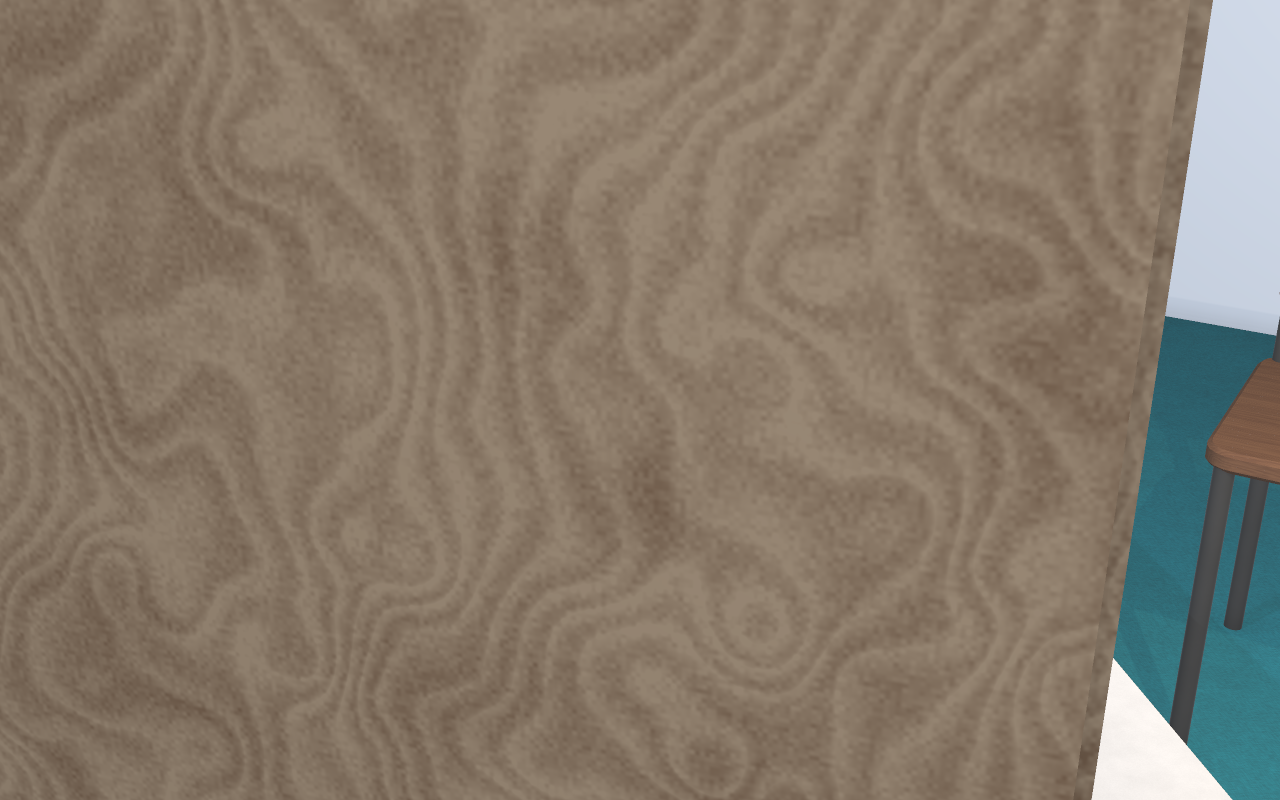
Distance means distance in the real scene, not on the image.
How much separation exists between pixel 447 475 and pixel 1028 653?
0.385ft

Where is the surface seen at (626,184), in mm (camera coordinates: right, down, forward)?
(-2, -38, 266)

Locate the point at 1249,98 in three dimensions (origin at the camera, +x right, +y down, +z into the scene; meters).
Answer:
(1.453, -0.719, 3.569)

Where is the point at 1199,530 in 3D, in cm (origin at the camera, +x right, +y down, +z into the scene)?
(102.1, 23.8, 273.2)

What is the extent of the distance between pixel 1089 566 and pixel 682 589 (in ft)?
0.253

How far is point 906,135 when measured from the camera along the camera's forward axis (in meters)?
0.248

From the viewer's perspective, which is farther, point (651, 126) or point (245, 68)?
point (245, 68)

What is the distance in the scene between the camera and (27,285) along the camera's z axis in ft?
1.037

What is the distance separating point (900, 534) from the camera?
27.5cm

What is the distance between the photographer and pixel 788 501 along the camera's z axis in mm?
279

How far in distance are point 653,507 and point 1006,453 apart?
68 millimetres

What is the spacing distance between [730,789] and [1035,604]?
0.253 feet

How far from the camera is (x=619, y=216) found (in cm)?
26.9

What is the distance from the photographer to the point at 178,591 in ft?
1.096

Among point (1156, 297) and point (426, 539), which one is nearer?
point (1156, 297)

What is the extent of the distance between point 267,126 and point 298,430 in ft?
0.206

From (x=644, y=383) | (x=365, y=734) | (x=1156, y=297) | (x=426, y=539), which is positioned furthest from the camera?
(x=365, y=734)

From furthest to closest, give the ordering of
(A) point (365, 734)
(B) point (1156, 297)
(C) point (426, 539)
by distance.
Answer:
1. (A) point (365, 734)
2. (C) point (426, 539)
3. (B) point (1156, 297)

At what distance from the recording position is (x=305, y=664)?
33.1 cm

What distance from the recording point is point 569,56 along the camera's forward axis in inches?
10.28

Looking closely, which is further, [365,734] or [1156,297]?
[365,734]

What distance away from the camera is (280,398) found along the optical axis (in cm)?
30.6
